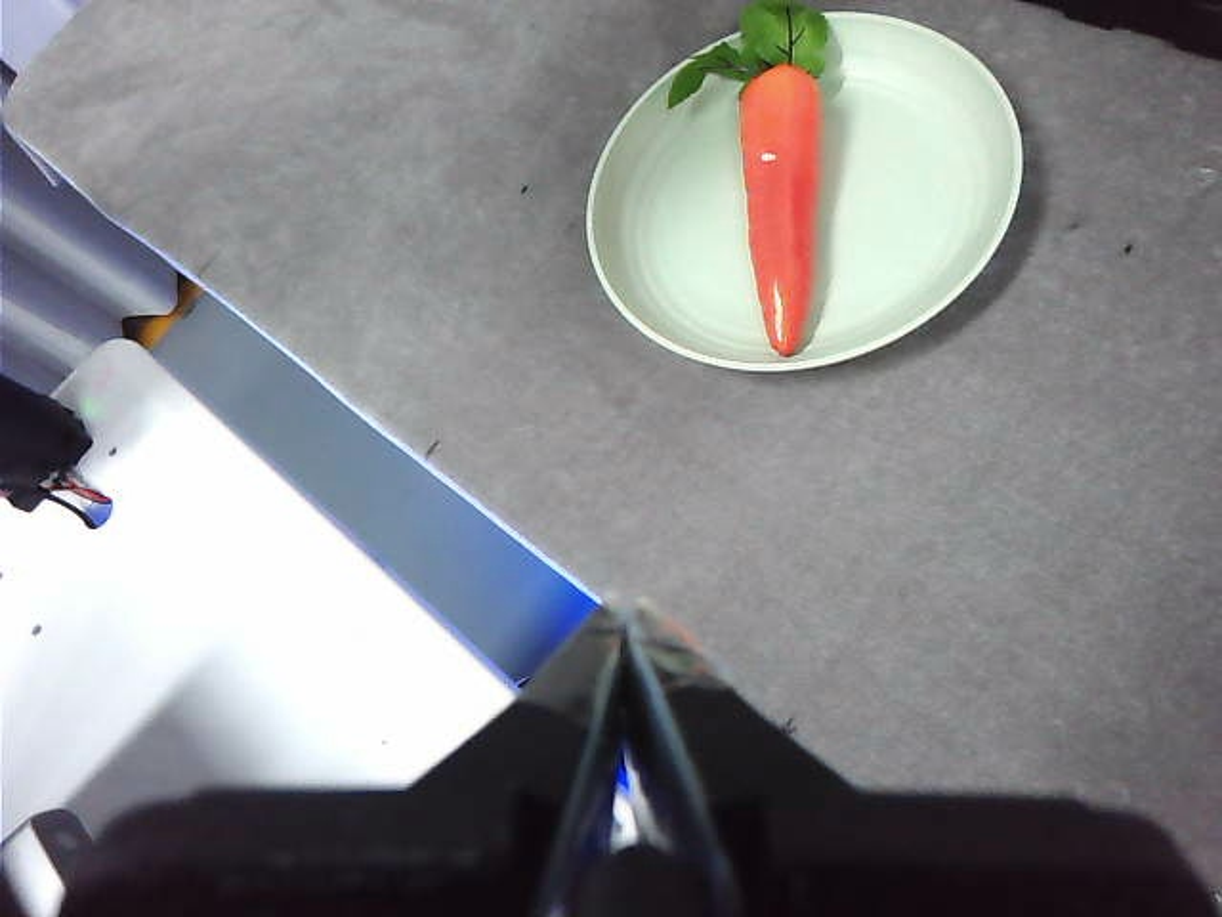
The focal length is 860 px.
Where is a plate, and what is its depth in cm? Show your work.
Position in the image: (923, 144)
Opposite edges: (594, 265), (1017, 128)
Size in pixels = √((1017 − 594)² + (265 − 128)²) = 445 px
Actual size ≈ 19.5 cm
Depth = focal length × actual size ÷ size in pixels = 860 × 19.5 ÷ 445 = 37.7 cm
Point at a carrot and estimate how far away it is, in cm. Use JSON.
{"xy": [778, 62], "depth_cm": 41.8}
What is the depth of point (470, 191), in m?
0.49
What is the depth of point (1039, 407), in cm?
35.0
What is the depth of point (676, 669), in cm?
10.4
